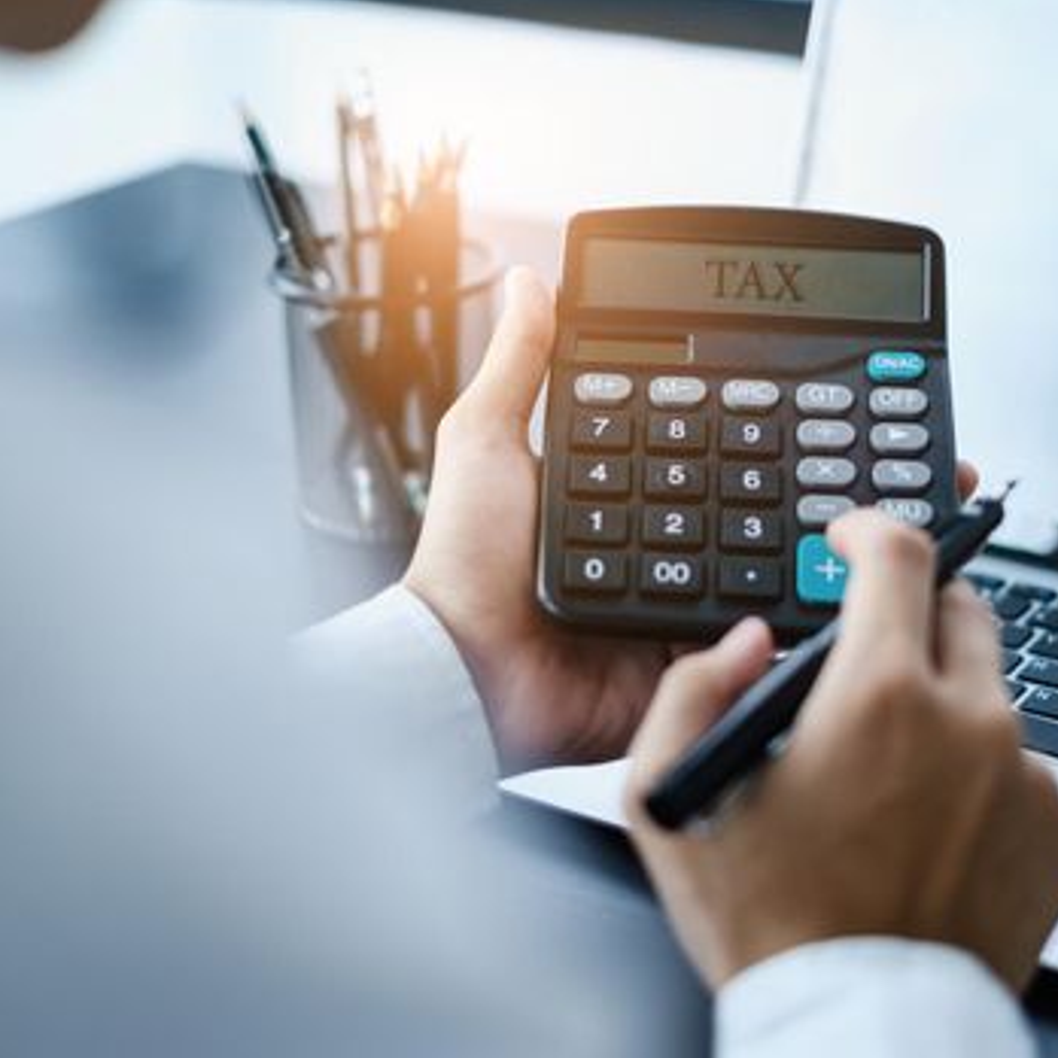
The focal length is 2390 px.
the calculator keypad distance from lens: 30.1 inches.
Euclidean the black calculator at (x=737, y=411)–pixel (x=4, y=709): 10.3 inches.
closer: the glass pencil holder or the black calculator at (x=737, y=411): The black calculator.
